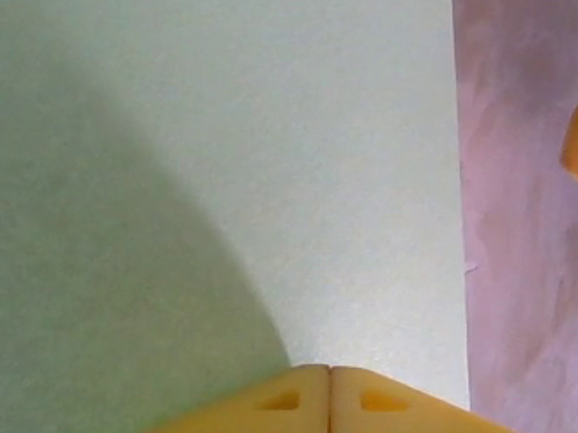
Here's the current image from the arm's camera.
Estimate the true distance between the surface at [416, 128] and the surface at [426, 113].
roughly 0.006 m
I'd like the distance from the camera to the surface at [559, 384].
Approximately 0.259 m.
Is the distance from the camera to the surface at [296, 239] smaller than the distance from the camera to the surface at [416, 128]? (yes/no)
Yes.
